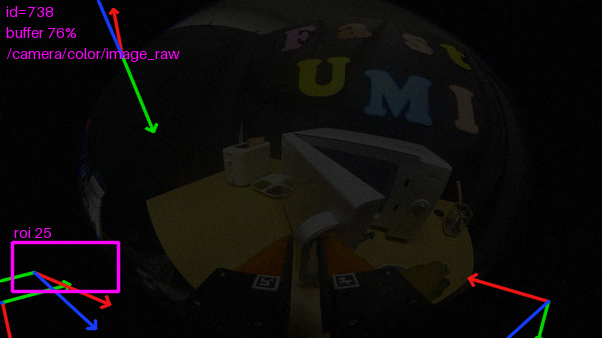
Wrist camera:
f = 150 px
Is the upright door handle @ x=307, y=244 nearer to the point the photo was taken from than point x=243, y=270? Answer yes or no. No.
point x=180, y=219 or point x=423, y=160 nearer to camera Point x=423, y=160.
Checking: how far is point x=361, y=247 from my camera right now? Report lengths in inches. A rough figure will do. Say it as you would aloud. Twelve inches.
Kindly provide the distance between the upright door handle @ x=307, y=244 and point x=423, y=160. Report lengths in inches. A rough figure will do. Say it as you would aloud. Eleven inches.
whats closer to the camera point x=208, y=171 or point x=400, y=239 Point x=400, y=239.
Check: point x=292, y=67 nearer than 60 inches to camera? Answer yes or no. Yes.
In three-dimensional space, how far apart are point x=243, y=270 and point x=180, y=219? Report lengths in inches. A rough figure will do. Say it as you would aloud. Eighteen inches.
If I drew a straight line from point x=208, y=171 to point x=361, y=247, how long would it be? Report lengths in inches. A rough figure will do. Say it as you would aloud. Forty-three inches.
